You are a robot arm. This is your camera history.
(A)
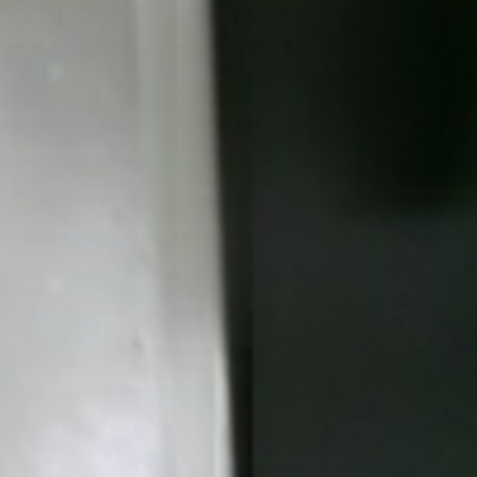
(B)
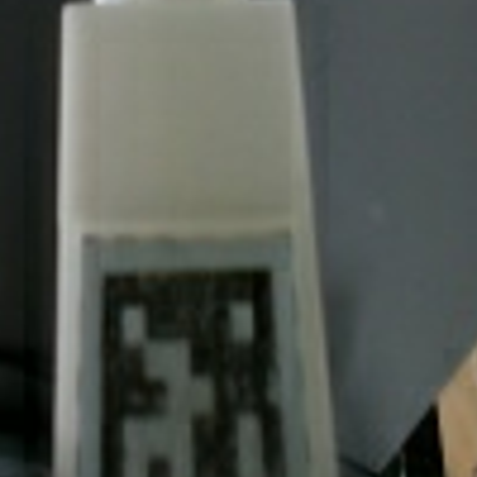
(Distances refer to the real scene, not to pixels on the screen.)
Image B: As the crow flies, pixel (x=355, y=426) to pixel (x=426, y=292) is 4.2 inches.
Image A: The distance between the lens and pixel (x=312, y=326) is 4.1 inches.
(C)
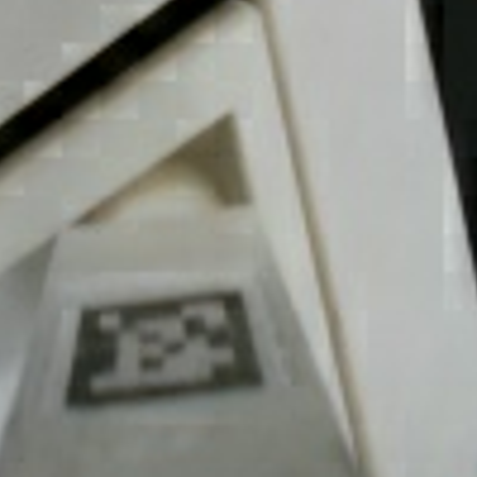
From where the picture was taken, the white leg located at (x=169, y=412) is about 2.9 inches away.
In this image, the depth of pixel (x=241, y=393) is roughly 3.0 inches.
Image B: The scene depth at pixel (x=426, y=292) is 16.7 inches.
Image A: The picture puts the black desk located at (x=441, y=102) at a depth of 3.9 inches.
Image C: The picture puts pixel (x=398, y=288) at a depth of 4.7 inches.
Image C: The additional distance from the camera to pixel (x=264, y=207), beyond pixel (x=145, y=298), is 0.8 inches.
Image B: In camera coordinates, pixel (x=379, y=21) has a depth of 12.1 inches.
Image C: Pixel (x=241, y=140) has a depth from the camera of 4.4 inches.
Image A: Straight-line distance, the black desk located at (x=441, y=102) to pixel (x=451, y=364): 0.9 inches.
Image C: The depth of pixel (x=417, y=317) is 4.7 inches.
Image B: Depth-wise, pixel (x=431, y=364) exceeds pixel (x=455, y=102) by 5.2 inches.
